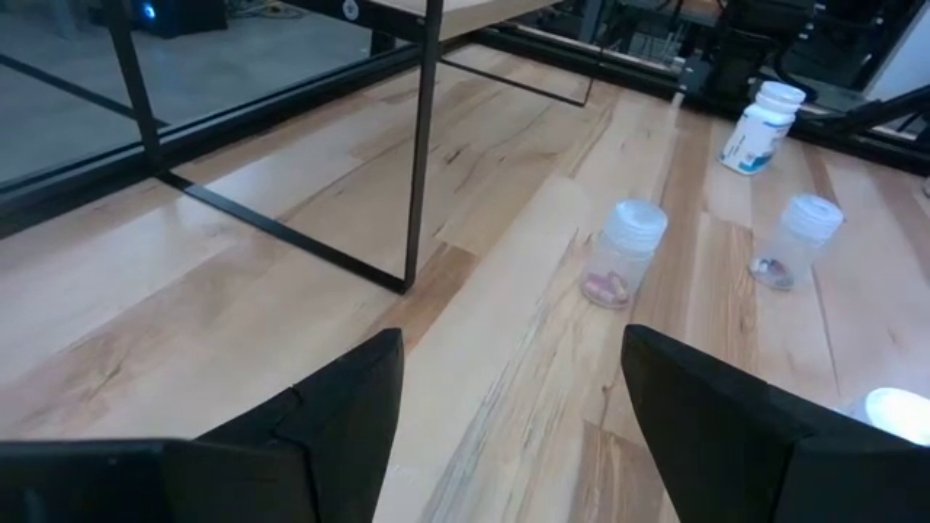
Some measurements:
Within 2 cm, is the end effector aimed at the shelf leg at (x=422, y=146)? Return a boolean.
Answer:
False
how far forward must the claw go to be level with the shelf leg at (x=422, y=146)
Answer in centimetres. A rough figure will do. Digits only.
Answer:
13
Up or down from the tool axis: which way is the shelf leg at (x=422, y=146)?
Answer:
up
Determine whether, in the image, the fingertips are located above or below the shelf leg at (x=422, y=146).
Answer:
Below
